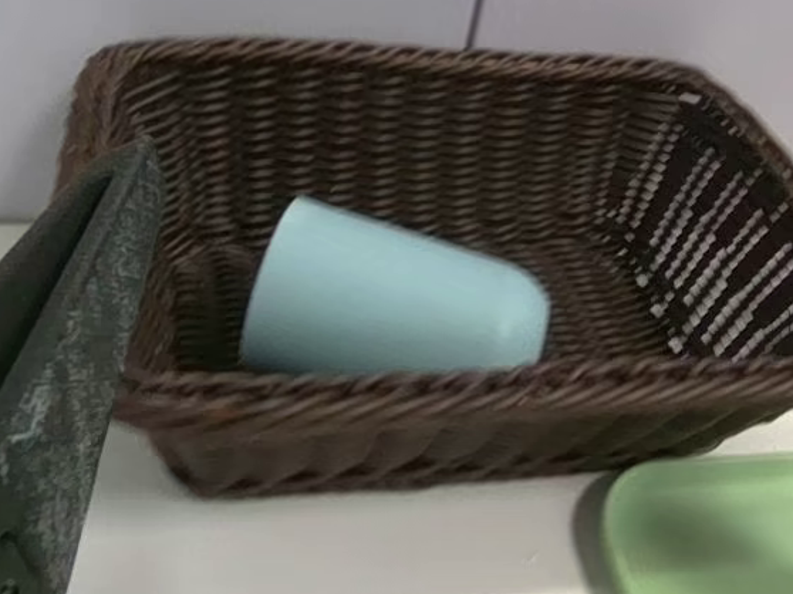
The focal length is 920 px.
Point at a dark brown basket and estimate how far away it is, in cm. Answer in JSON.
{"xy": [584, 164], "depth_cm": 46.4}
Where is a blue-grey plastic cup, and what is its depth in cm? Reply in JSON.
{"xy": [377, 299], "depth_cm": 32.6}
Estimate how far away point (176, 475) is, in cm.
32.8
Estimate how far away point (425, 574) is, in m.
0.331
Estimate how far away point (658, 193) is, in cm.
45.9
